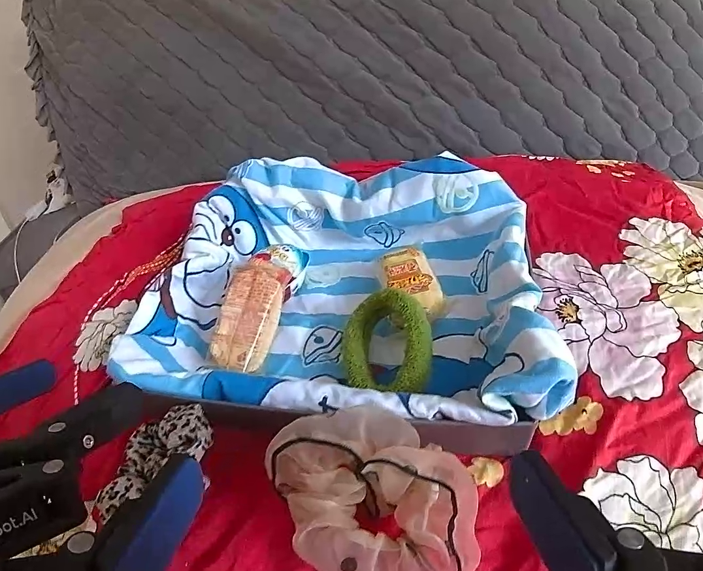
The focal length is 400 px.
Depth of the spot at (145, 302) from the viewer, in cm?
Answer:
about 30.9 cm
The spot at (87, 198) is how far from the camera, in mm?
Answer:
about 723 mm
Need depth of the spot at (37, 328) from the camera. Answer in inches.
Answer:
about 14.5 in
